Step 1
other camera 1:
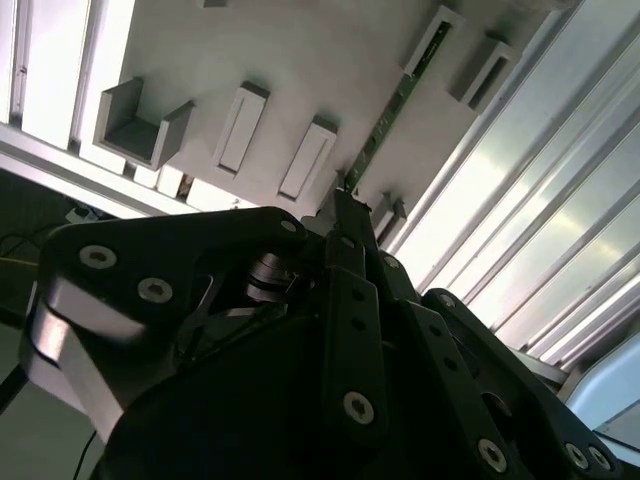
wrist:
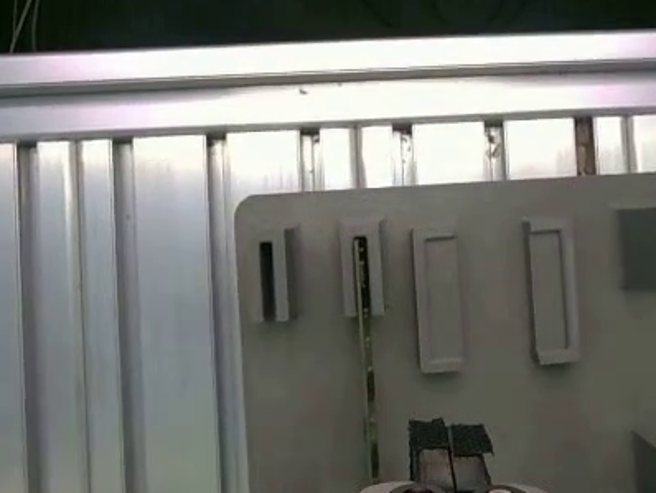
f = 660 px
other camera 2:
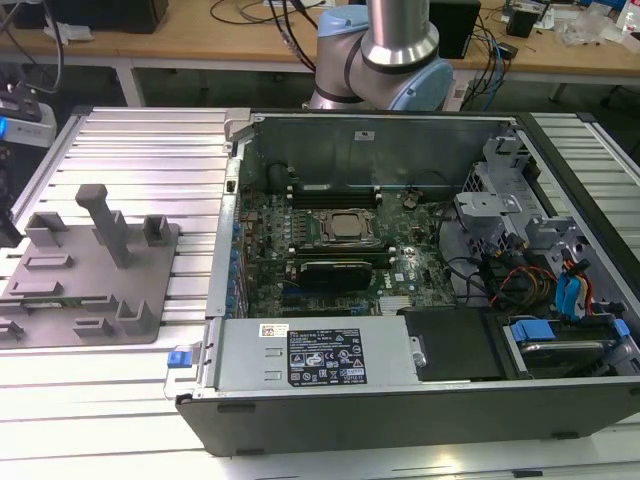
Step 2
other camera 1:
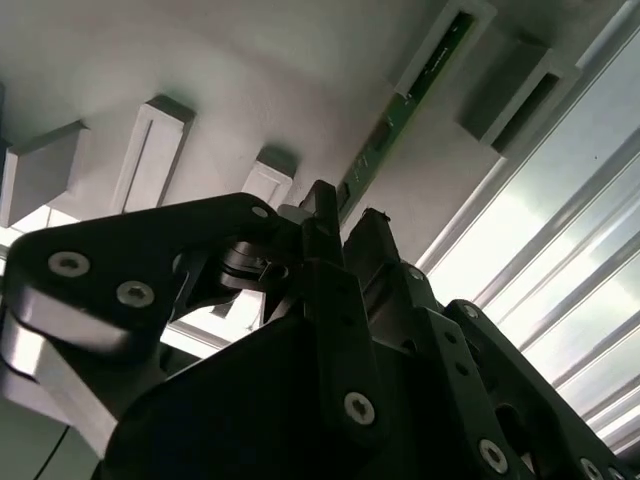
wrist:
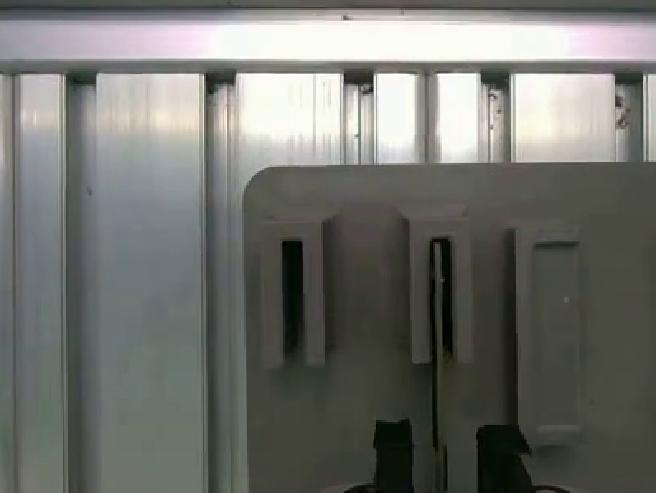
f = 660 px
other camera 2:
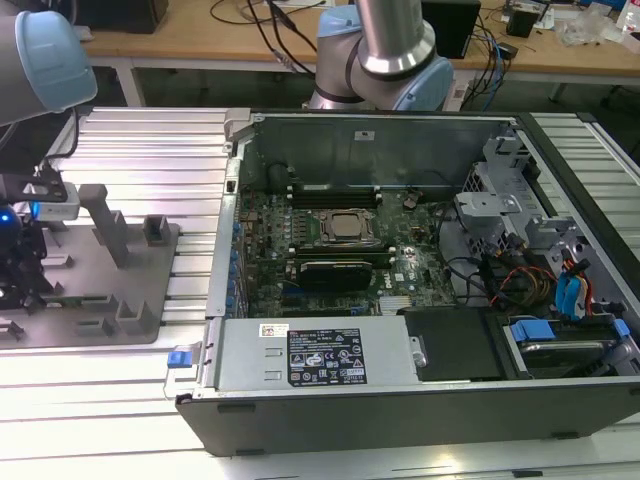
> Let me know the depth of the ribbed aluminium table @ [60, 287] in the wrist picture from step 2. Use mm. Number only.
199
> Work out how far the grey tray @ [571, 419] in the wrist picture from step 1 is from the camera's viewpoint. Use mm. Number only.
269
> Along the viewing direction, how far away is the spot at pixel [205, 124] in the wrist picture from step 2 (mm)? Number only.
193
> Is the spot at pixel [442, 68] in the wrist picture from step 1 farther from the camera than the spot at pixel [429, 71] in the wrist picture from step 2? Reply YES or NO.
YES
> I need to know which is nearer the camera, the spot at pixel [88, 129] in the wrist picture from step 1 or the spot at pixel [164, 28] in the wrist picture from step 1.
spot at pixel [88, 129] in the wrist picture from step 1
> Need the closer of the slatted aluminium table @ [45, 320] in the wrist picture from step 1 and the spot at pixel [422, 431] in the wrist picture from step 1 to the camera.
spot at pixel [422, 431] in the wrist picture from step 1
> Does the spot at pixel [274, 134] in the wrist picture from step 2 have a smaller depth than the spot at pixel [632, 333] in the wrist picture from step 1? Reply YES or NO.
YES
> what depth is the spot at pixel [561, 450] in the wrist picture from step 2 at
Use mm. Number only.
181
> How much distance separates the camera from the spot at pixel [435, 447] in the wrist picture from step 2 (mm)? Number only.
178
